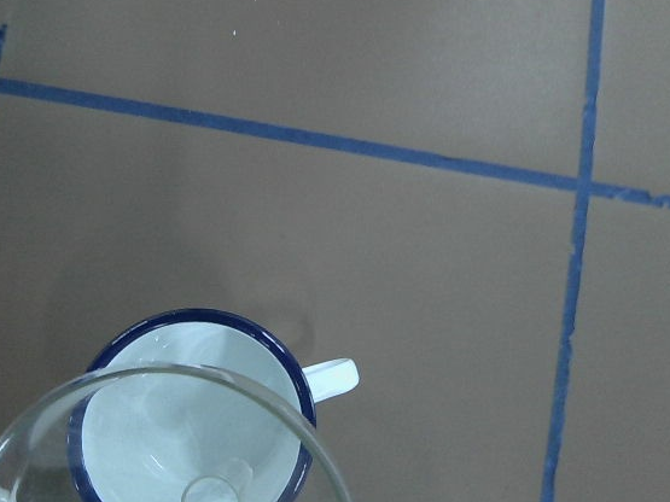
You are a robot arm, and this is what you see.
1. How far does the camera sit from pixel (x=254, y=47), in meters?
0.375m
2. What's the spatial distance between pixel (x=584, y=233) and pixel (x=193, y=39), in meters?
0.293m
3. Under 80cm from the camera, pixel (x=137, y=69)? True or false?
true
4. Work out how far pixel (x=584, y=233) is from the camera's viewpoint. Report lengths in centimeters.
38.8cm
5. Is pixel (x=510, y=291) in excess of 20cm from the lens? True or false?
true
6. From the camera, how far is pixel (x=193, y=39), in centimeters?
37.1cm
